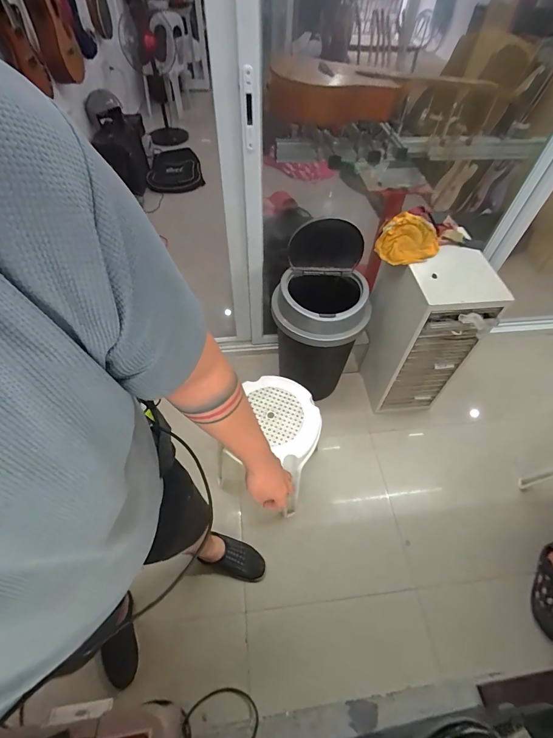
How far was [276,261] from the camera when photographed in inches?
58.59

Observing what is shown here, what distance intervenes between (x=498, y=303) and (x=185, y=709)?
1547 millimetres

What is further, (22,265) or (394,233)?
(394,233)

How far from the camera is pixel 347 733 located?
965 mm

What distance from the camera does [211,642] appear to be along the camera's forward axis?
112.0 centimetres

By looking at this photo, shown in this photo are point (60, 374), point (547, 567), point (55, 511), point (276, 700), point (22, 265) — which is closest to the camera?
point (22, 265)

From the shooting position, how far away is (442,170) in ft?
5.318

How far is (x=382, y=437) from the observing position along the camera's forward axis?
1.531 m

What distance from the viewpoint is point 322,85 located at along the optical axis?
1.228m

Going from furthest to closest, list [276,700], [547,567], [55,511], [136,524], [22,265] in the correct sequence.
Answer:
[547,567], [276,700], [136,524], [55,511], [22,265]

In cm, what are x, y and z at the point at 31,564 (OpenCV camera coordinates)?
(-17.4, 13.9, 24.1)

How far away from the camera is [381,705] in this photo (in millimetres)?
1014

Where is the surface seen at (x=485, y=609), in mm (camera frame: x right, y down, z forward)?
(722, 832, 1175)

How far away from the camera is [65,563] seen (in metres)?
0.269

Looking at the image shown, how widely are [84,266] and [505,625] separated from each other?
159.5cm

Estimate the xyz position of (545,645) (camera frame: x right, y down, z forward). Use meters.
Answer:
(0.863, 0.889, 1.090)

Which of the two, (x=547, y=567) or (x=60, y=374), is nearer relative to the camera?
(x=60, y=374)

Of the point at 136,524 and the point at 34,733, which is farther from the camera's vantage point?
the point at 34,733

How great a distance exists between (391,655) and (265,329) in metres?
1.321

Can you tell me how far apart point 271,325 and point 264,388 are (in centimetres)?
54.7

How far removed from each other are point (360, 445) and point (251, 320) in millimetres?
776

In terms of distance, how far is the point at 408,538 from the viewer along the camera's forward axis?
1.307 meters

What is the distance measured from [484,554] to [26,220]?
5.383 feet
